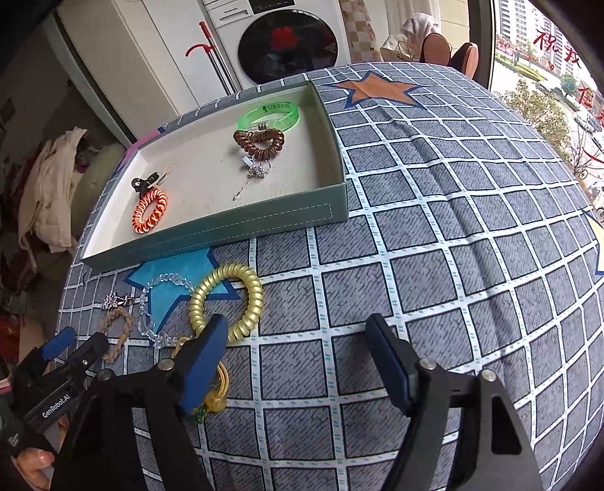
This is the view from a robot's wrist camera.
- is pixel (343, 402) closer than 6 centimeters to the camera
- No.
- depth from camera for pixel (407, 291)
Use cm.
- About 12.6 centimeters.
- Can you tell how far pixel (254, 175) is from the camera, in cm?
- About 20.2 centimeters.
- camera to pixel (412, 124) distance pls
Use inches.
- About 7.8 inches.
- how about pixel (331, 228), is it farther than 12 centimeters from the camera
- Yes.
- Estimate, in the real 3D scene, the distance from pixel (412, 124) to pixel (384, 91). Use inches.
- About 4.0 inches.
